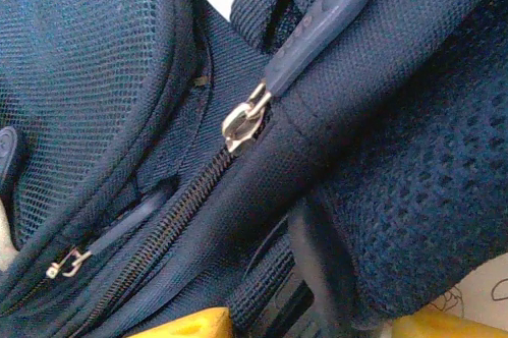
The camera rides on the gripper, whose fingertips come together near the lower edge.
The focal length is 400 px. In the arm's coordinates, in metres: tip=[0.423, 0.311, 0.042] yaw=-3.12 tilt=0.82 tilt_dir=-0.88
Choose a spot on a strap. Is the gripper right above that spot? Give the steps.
Strap: pixel (317, 270)
Going straight down, the gripper lands at: (314, 324)
Error right in the picture ≈ 0.015 m
Error up in the picture ≈ 0.015 m
Picture right, in the arm's axes = (cos(yaw), sin(yaw)) = (cos(-3.12), sin(-3.12)) = (-1.000, -0.022)
Picture up, in the arm's axes = (-sin(yaw), cos(yaw)) = (0.022, -1.000)
Move = error right × picture right + error up × picture up = 0.015 × (-1.000, -0.022) + 0.015 × (0.022, -1.000) = (-0.015, -0.015) m
Target = tip + move = (0.423, 0.311) + (-0.015, -0.015) = (0.408, 0.296) m
Length of the move = √((-0.015)² + (-0.015)²) = 0.021 m
Lined up (within 0.02 m)? 0.021 ≥ 0.02, so no
